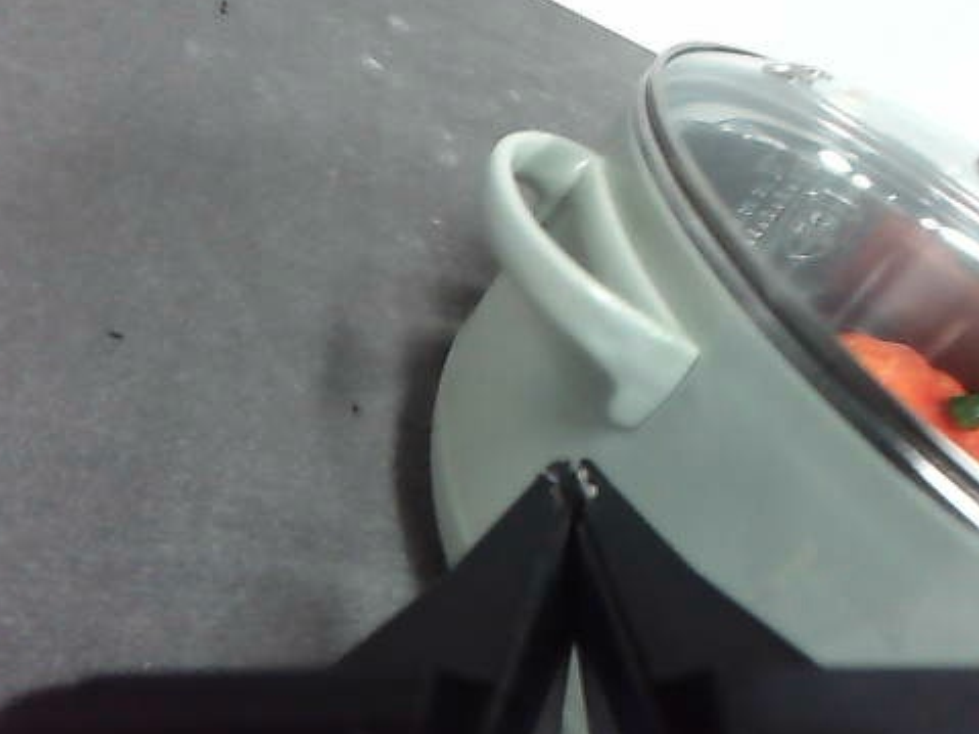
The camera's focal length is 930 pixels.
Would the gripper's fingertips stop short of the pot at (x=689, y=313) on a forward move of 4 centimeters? yes
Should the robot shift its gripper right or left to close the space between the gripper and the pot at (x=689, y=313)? right
